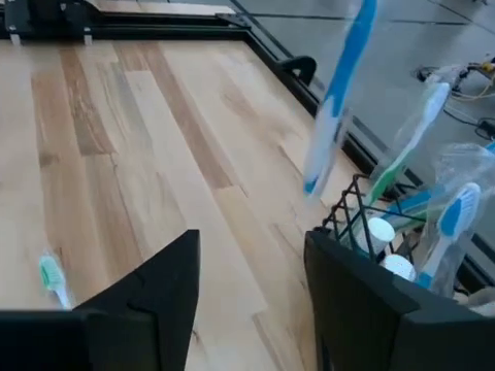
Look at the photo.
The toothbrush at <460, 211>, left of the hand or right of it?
right

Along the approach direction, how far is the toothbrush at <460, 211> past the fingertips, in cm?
6.3

